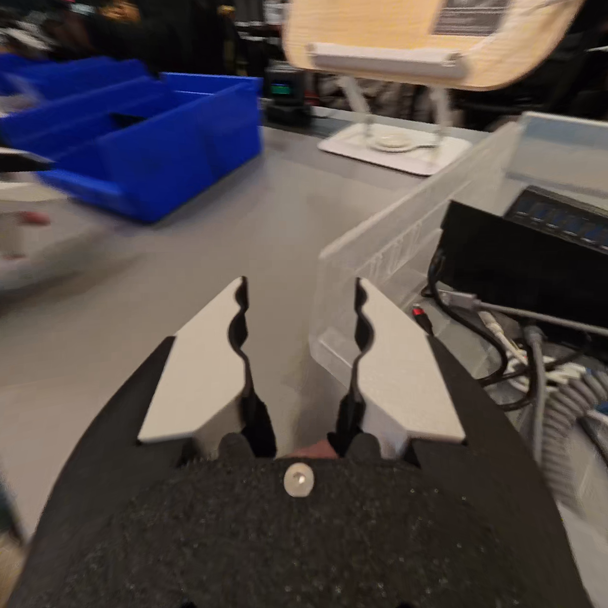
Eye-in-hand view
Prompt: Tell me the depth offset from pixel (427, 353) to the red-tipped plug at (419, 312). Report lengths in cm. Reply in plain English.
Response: Behind pixel (427, 353), at a greater camera distance, sits the red-tipped plug at (419, 312), by 13 cm.

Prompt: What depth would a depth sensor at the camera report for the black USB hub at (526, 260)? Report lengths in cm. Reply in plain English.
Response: In camera coordinates, the black USB hub at (526, 260) has a depth of 17 cm.

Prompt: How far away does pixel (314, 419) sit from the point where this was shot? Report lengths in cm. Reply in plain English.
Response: The camera depth at pixel (314, 419) is 17 cm.

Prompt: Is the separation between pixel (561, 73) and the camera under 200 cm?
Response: Yes

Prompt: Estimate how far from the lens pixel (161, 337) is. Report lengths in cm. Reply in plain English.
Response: Relative to the camera, pixel (161, 337) sits at a depth of 22 cm.

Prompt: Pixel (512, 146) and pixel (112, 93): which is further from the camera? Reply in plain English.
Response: Of pixel (512, 146) and pixel (112, 93), the camera is farther from pixel (112, 93).

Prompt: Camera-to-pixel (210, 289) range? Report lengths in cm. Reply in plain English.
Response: Along the camera's viewing axis, pixel (210, 289) is 25 cm out.

